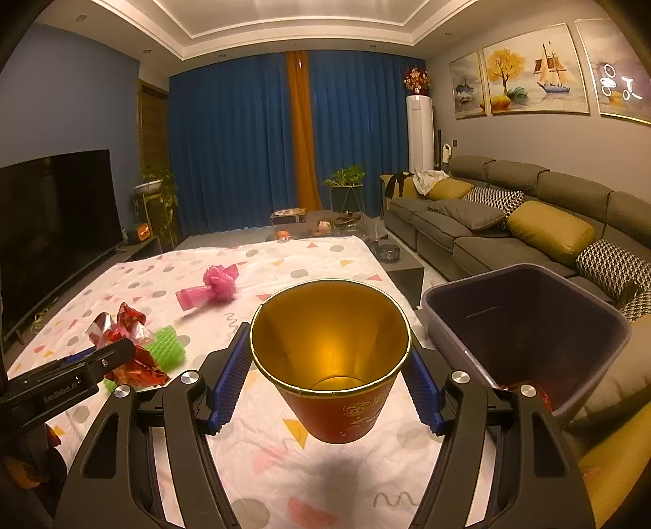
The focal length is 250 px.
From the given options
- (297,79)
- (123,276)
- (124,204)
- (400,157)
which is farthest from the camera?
(400,157)

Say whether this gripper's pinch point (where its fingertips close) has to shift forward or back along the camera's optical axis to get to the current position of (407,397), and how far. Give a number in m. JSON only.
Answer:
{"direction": "forward", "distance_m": 0.077}

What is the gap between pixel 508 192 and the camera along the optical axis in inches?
58.25

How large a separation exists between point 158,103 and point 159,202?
5.394ft

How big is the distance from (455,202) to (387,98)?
6.720 ft

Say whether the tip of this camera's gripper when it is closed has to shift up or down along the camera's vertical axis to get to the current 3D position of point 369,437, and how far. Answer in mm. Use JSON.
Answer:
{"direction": "down", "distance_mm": 107}

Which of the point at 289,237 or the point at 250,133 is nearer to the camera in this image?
the point at 289,237

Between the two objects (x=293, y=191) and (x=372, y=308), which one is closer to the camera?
(x=372, y=308)

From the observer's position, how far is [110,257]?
1.43 metres

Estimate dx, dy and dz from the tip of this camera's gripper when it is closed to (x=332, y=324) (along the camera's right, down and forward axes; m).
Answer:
(0.003, -0.005, 0.004)

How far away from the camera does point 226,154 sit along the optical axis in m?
2.85

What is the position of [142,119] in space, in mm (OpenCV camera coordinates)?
(-2063, -1665, 1931)

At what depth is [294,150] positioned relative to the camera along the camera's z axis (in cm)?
293.7

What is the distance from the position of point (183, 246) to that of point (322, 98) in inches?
102.09

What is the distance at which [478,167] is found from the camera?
1.97 metres

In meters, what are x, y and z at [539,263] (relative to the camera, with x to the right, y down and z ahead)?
(1.165, -0.017, 0.985)

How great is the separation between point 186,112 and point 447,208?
10.853 ft

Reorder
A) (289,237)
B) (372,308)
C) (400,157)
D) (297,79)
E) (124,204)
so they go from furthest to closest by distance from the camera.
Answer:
(400,157) → (297,79) → (124,204) → (289,237) → (372,308)

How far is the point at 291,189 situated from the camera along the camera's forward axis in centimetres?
311.6

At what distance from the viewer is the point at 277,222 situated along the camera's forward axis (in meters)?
1.74

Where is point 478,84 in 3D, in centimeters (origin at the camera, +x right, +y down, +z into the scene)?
(163.0, -191.0, 174.3)

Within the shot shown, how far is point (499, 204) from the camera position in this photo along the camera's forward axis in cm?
147.3

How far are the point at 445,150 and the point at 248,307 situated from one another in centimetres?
329.2

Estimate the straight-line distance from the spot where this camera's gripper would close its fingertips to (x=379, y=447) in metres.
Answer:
0.12

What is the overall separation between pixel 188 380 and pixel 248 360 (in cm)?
3.7

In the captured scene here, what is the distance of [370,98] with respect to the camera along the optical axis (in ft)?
9.02

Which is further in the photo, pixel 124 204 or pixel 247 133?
pixel 247 133
